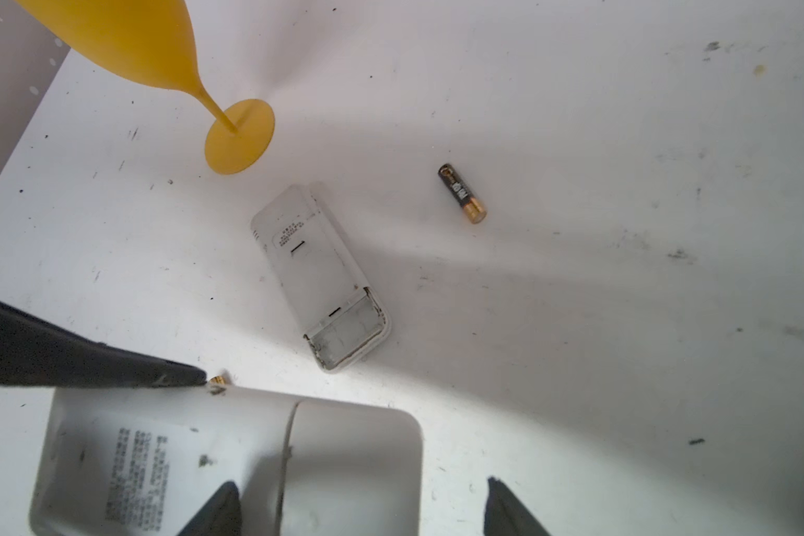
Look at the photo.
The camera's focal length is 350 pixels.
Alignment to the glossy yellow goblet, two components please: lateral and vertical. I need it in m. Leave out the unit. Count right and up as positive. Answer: [-0.109, 0.066]
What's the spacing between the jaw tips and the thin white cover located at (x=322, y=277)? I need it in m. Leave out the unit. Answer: 0.153
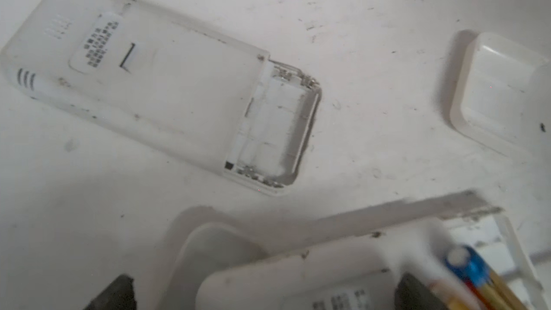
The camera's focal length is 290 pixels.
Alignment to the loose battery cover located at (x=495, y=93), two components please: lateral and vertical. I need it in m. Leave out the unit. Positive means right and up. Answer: [0.118, 0.034]
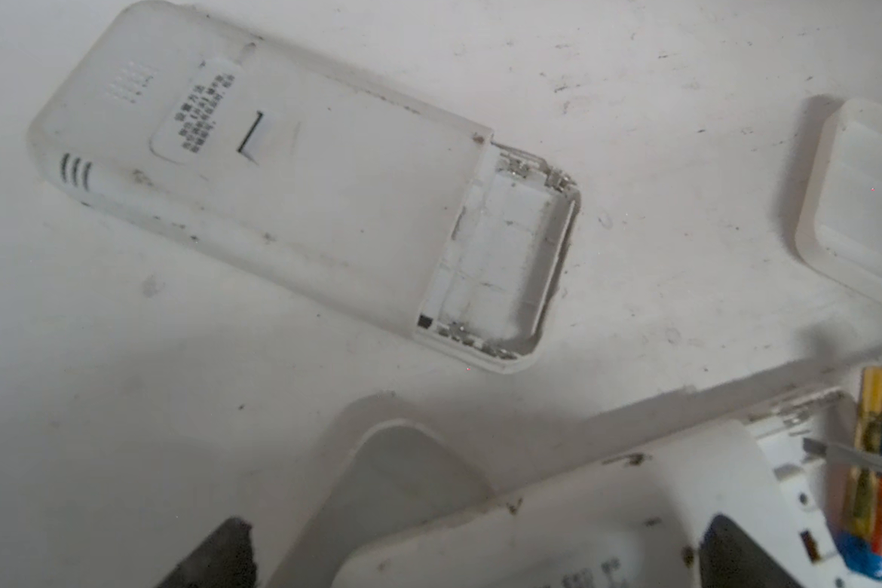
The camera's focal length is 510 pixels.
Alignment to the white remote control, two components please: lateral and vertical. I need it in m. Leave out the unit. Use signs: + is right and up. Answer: [0.013, -0.011]
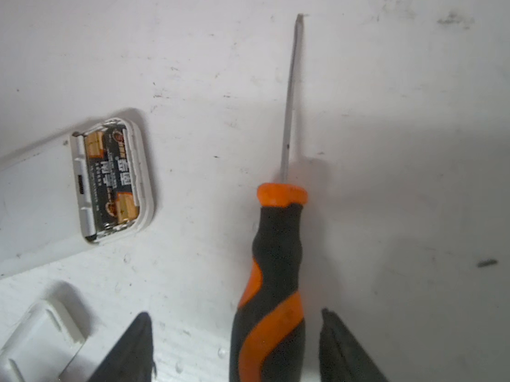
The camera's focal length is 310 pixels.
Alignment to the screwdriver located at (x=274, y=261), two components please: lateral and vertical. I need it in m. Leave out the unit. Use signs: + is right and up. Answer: [0.015, 0.004]
